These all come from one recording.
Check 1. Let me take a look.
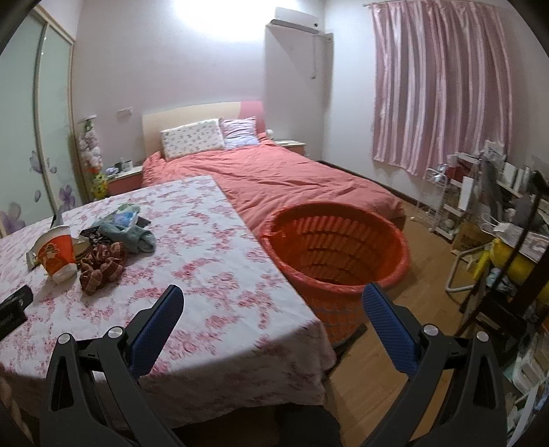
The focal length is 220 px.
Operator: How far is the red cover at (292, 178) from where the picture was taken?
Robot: I'd estimate 54.4 inches.
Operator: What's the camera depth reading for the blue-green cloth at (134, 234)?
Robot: Depth: 11.9 inches.
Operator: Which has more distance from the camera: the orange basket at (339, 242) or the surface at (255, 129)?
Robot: I'd go with the surface at (255, 129).
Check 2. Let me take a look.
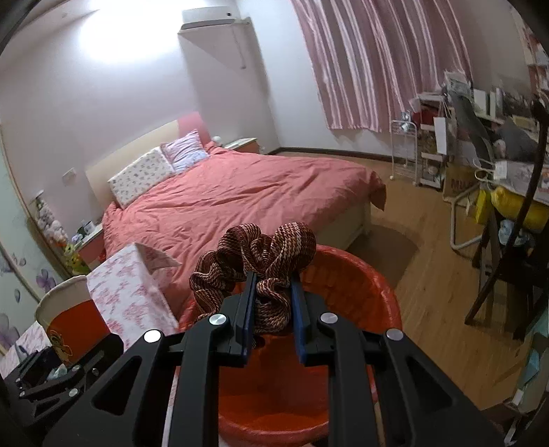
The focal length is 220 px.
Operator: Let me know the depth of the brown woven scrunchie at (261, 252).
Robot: Approximately 4.8 inches.
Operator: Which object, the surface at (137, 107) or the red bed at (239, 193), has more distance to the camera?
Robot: The surface at (137, 107) sits farther back.
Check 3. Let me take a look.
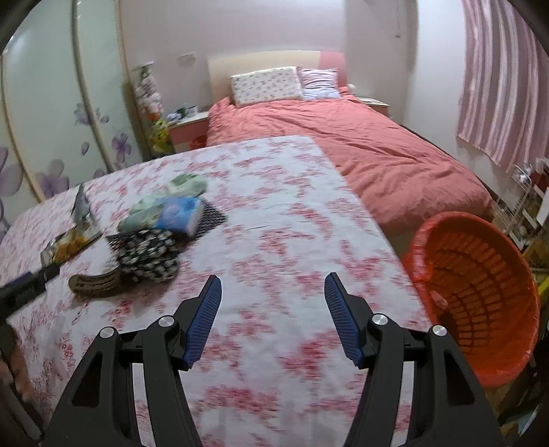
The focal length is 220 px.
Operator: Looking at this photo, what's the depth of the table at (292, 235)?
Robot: About 9.6 inches from the camera.
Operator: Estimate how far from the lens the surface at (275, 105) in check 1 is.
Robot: I'd estimate 101.8 inches.
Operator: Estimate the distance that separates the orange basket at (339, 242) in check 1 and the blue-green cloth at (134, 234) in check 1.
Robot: Roughly 17.4 inches.
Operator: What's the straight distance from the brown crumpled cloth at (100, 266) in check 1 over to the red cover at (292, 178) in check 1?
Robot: They're about 49.3 inches apart.
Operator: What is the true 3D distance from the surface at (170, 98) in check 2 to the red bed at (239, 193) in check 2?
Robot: It comes to 70.2 inches.
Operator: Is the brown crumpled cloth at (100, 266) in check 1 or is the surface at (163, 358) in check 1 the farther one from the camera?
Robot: The brown crumpled cloth at (100, 266) in check 1 is the more distant one.
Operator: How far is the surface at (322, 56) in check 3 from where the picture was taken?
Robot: Somewhere near 69.7 inches.
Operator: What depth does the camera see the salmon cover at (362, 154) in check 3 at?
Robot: Estimated at 37.7 inches.
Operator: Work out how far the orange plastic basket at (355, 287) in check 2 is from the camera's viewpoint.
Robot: That's 11.0 inches.
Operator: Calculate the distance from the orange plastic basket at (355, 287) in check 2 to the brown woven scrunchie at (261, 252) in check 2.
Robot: Just about 8.3 inches.
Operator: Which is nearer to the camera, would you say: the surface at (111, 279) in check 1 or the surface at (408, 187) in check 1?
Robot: It looks like the surface at (111, 279) in check 1 is nearer.
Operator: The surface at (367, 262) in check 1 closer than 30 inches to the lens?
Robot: Yes
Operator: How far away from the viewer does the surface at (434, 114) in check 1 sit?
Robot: About 62.1 inches from the camera.
